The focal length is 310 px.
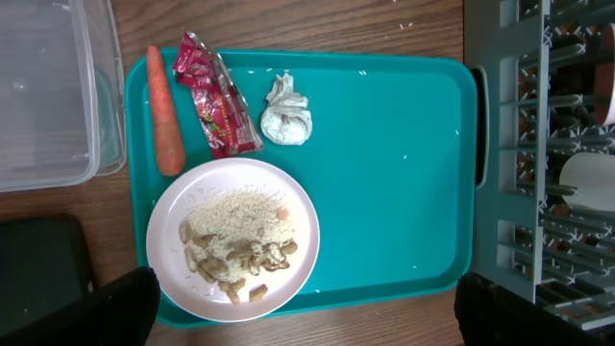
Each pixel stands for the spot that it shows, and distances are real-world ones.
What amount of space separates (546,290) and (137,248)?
535 millimetres

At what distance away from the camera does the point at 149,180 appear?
1.095 ft

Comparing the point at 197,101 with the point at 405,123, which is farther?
the point at 405,123

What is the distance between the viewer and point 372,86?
38.0 cm

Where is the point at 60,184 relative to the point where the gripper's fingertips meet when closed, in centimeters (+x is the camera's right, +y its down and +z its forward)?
(-18.4, -2.6, 13.5)

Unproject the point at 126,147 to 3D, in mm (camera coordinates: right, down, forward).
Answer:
(-188, -27, 321)

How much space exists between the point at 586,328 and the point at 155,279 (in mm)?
488

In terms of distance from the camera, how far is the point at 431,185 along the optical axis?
16.20 inches

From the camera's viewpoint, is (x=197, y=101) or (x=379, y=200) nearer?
(x=197, y=101)

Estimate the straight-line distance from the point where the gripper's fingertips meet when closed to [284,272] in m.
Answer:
0.292

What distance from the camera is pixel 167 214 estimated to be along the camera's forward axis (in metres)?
0.332

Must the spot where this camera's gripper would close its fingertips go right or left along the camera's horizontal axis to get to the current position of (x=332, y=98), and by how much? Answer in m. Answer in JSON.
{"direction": "right", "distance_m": 0.030}

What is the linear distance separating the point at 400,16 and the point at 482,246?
1.029 feet

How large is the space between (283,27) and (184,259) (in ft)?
0.931

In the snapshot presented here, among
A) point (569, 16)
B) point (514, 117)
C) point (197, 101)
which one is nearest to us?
point (197, 101)

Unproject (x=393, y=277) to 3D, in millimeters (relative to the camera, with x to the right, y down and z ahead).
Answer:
(114, 138, 414)

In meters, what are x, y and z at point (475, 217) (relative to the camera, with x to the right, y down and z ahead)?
(0.224, 0.059, 0.417)

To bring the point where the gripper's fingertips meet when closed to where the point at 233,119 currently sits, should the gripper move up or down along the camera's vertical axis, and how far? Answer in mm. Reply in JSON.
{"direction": "up", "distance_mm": 90}

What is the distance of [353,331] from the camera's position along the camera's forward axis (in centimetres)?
41.3

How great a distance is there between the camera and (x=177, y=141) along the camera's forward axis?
0.315 m

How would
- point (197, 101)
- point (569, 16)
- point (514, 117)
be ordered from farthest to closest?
point (569, 16) → point (514, 117) → point (197, 101)

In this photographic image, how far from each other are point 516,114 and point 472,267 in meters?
0.211

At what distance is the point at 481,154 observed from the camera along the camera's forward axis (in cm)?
39.8

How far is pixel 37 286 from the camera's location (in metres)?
0.304

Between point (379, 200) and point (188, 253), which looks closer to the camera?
point (188, 253)

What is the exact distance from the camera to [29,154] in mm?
310

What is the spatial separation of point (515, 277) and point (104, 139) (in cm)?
47.8
